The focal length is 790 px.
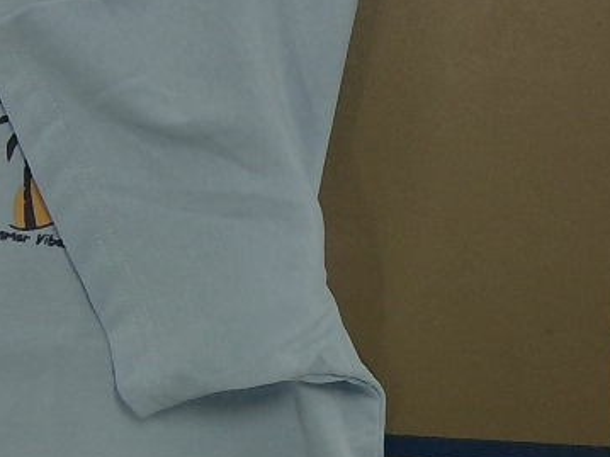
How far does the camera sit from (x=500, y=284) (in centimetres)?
33.3

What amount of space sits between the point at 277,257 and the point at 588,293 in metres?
0.132

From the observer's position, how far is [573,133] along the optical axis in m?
0.336

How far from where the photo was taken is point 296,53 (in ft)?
1.120

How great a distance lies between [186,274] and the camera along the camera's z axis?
33.4 cm

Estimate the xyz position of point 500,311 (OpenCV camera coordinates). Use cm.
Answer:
(8.3, 3.5, 33.2)

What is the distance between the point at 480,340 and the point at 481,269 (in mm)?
30

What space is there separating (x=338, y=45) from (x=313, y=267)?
3.80 inches

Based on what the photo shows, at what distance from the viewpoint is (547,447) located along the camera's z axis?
328mm

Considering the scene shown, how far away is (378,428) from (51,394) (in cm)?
13.9

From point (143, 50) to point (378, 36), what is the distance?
101 mm

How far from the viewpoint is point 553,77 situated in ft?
1.110

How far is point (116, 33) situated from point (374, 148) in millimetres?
122

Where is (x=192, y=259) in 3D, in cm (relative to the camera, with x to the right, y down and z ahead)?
(-4.8, 1.3, 33.4)

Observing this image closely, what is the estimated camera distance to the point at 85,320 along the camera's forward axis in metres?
0.332

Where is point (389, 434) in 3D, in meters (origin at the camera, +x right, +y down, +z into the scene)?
(0.036, 0.087, 0.330)

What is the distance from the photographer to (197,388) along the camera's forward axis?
1.079 feet

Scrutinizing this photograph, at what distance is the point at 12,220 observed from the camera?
1.101 feet
